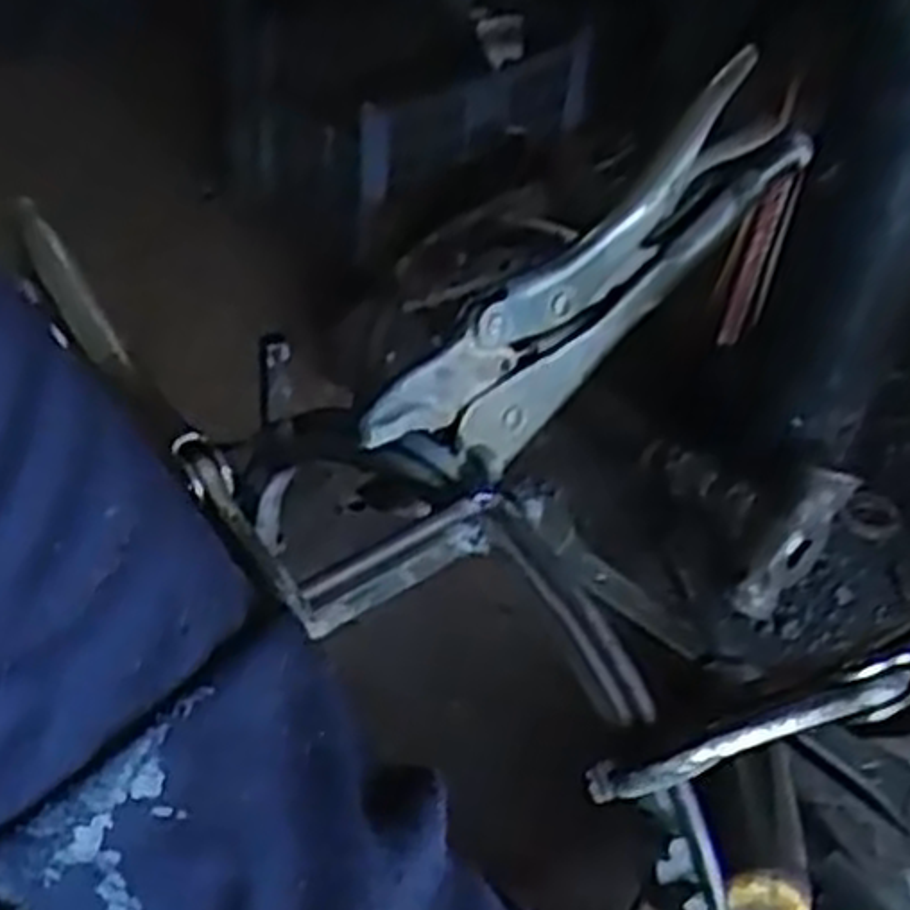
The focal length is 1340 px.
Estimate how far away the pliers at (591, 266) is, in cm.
39.6
